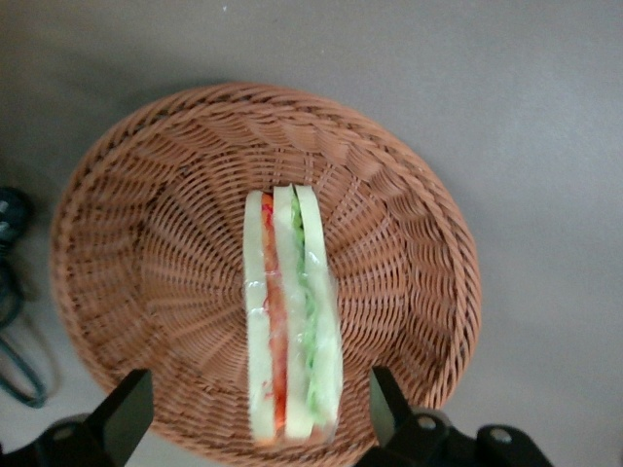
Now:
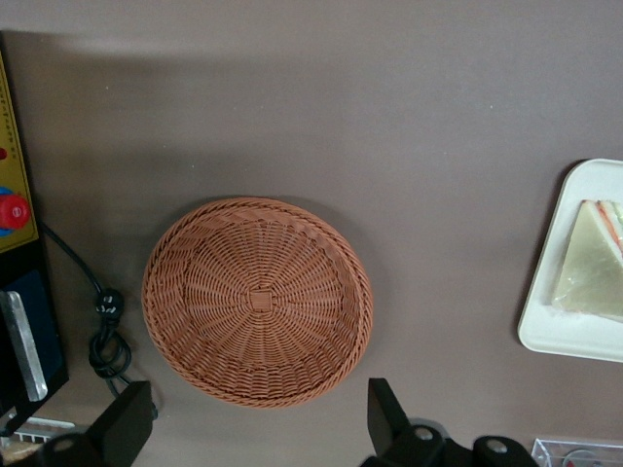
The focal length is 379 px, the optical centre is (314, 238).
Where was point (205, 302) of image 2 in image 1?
[171, 263]
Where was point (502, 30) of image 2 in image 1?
out of view
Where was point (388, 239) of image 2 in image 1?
[516, 262]
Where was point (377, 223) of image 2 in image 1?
[512, 229]
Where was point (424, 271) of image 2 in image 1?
[547, 330]
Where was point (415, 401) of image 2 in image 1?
out of view
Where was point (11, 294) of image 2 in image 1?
out of view
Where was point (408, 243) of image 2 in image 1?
[545, 279]
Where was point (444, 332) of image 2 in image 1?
[527, 423]
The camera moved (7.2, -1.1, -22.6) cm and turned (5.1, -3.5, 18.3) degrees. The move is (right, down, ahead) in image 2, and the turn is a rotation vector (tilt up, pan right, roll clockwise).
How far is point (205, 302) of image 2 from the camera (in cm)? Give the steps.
In image 1: (171, 263)
Lens distortion: small
Corrected for the turn = (171, 263) rotated by (-5.1, 3.5, -18.3) degrees = (215, 336)
Shift in y = 336 − 302 = 34 px
Pixels from centre = 336 − 238 = 98 px
Depth = (focal length × move down − pixels from centre × move ahead) / shift = (379 × (-1.1) − 98 × (-22.6)) / 34 = (-416.9 − (-2214.8)) / 34 = 1797.9 / 34 = 52.9 cm
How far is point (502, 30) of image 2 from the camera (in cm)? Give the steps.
In image 1: out of view, so can't triangulate
Estimated depth ≈ 41.9 cm
